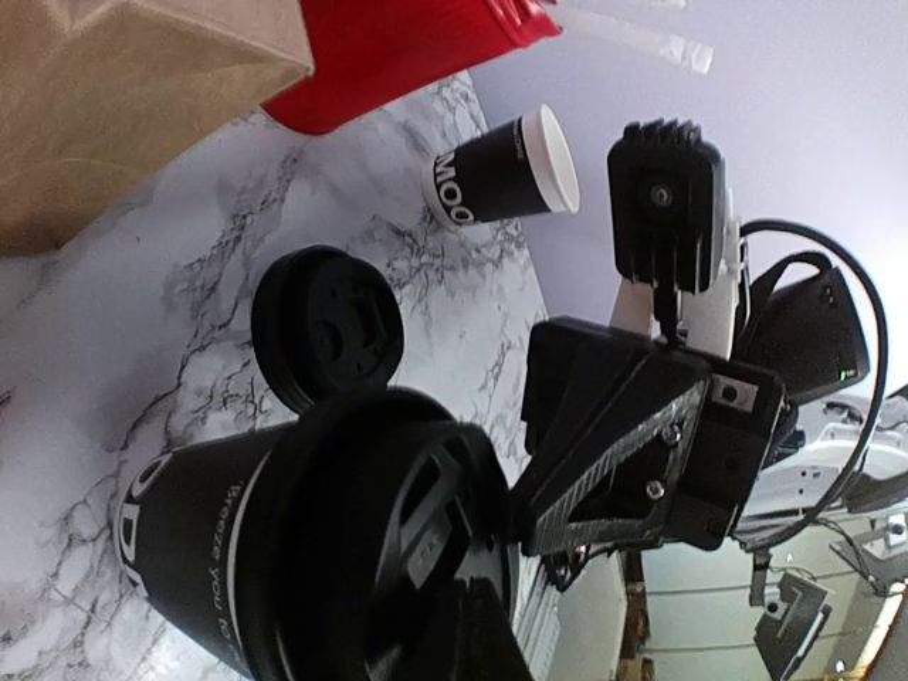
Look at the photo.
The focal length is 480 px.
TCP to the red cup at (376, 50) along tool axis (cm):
17.3
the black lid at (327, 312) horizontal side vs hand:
left
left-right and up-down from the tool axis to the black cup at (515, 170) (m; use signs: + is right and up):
(0.036, 0.068)
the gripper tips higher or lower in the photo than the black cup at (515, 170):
lower
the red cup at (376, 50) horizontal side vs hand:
left
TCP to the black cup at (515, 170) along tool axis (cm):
29.2
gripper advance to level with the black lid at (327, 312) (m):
0.141
